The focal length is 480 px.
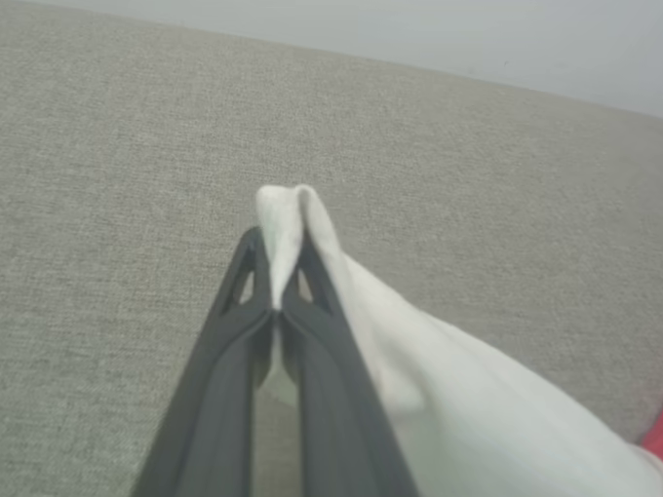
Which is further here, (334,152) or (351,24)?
(351,24)

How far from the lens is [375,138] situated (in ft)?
0.920

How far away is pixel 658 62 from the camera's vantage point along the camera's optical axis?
61.4 centimetres

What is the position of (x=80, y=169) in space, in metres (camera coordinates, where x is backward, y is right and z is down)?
(-0.202, -0.112, -0.035)

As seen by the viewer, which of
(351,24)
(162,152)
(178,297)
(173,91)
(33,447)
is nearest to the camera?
(33,447)

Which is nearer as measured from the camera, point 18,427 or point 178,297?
point 18,427

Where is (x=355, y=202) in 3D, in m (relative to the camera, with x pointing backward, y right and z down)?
(-0.233, 0.011, -0.023)

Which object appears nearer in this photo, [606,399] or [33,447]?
[33,447]

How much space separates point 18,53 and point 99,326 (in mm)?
216

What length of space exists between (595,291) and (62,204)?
0.240 metres

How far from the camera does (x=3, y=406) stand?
133mm

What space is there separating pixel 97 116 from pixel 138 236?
0.092 m

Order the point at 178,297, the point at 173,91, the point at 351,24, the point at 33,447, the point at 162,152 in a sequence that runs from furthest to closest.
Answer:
1. the point at 351,24
2. the point at 173,91
3. the point at 162,152
4. the point at 178,297
5. the point at 33,447

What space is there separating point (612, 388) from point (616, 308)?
0.149 ft

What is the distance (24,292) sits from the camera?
0.156 m

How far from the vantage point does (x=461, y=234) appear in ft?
0.772

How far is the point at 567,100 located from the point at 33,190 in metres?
0.425

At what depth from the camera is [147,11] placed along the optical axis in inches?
19.38

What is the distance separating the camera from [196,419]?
0.060 m

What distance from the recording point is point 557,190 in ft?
0.944

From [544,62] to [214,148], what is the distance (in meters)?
0.520

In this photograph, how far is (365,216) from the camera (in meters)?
0.227

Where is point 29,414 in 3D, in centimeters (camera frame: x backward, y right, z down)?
(-13.3, -8.7, 4.8)
